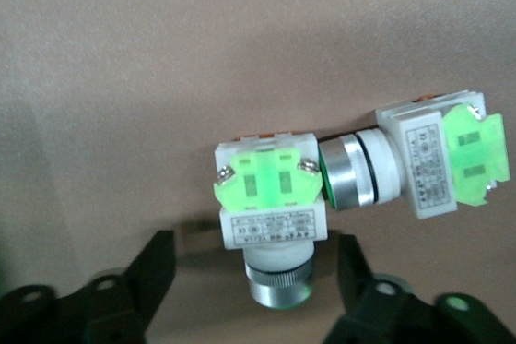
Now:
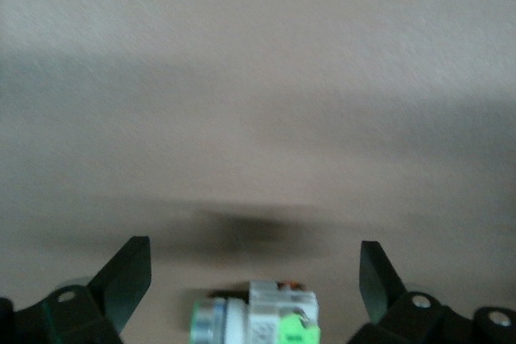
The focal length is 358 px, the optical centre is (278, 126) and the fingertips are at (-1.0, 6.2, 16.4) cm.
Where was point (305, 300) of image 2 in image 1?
[461, 96]
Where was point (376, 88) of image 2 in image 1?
out of view
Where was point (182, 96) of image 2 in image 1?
out of view
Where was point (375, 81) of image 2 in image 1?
out of view
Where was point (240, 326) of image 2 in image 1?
[388, 151]
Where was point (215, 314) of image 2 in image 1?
[350, 147]
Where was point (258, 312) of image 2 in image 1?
[408, 118]
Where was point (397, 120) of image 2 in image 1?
out of view
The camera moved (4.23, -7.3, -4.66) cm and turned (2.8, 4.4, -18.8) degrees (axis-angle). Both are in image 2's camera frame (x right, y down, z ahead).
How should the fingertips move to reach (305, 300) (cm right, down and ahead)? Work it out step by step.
Match in image 1: (461, 96)
Lens distortion: small
Corrected for the turn = (461, 96) rotated by (-2.8, -4.4, 18.8) degrees = (425, 168)
Parallax in y = 168 − 300 = -132 px
Pixels from centre = 168 − 126 = 42 px
Depth = (focal length × move down − pixels from centre × move ahead) ÷ parallax = (358 × (-7.3) − 42 × (-4.66)) ÷ (-132) = (-2613.4 − (-195.72)) ÷ (-132) = -2417.68 ÷ (-132) = 18.3 cm
Right of the camera = (x − centre x) × depth ÷ focal length = (305 − 278) × 18.3 ÷ 358 = 1.4 cm
Down from the camera = (y − centre y) × depth ÷ focal length = (300 − 126) × 18.3 ÷ 358 = 8.9 cm
Offset = (right, down, depth) − fingertips = (1.4, 8.9, 18.3) − (-1.0, 6.2, 16.4) = (2.4, 2.7, 1.9) cm
Between the fingers? no
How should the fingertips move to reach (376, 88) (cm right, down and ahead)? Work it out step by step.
Match in image 1: out of view, so can't triangulate
Depth by eye ≈ 18.0 cm
Right of the camera = (x − centre x) × depth ÷ focal length = (376 − 278) × 18.0 ÷ 358 = 4.9 cm
Down from the camera = (y − centre y) × depth ÷ focal length = (88 − 126) × 18.0 ÷ 358 = -1.9 cm
Offset = (right, down, depth) − fingertips = (4.9, -1.9, 18.0) − (-1.0, 6.2, 16.4) = (5.9, -8.1, 1.6) cm
Between the fingers? no
